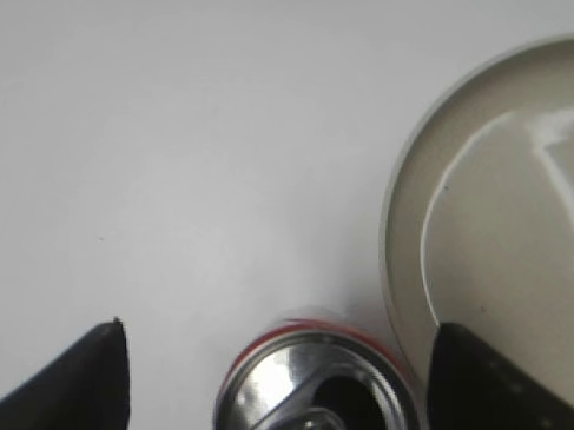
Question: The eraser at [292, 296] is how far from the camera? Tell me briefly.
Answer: I can't see the eraser here.

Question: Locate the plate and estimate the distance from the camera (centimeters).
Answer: [411, 185], 25.2 centimeters

